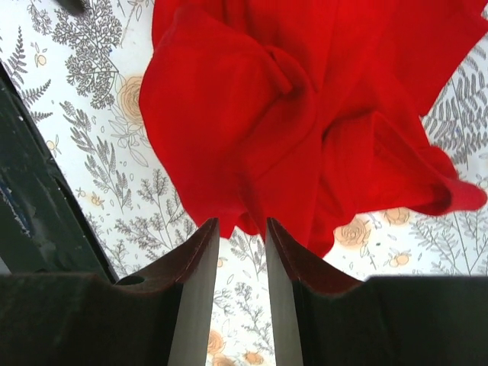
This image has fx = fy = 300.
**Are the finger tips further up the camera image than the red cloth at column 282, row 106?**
No.

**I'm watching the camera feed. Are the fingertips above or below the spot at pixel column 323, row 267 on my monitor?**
The fingertips appear above the spot at pixel column 323, row 267 in the image.

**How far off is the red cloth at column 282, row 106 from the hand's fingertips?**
The red cloth at column 282, row 106 is 6.5cm away.

